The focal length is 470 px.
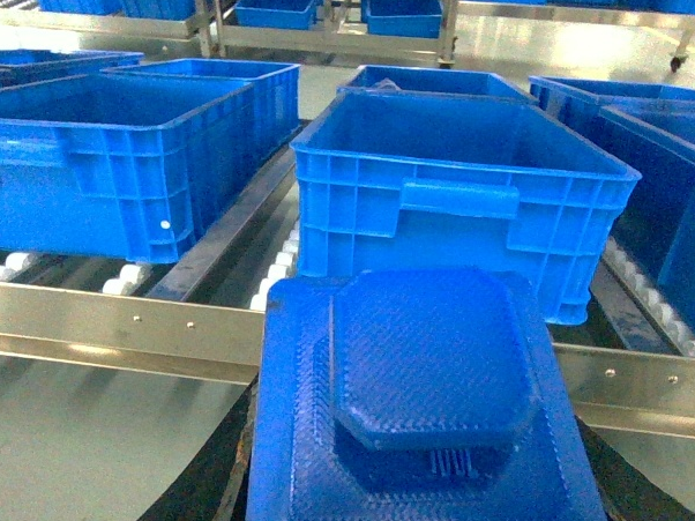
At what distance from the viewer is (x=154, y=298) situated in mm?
470

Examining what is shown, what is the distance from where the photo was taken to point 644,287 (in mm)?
574

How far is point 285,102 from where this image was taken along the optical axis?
111.8cm

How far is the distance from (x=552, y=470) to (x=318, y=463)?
3.1cm

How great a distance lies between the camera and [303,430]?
0.062 metres

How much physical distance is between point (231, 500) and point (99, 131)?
51.2 centimetres

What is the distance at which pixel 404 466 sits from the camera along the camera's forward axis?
0.199 feet

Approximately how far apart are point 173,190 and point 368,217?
0.240m

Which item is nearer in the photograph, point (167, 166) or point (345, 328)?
point (345, 328)

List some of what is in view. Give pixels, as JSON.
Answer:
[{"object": "blue bin", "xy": [460, 162]}]

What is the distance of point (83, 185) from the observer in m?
0.517

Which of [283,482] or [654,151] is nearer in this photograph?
[283,482]

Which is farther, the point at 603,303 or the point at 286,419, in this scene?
the point at 603,303

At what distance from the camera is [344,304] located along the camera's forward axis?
7.0cm

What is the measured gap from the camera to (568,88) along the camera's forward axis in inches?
35.54

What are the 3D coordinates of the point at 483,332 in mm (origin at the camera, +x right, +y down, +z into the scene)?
(20, 11, 68)

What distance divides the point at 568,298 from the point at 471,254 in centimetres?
11.2

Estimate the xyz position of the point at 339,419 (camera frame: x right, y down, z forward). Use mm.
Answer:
(-1, 21, 61)
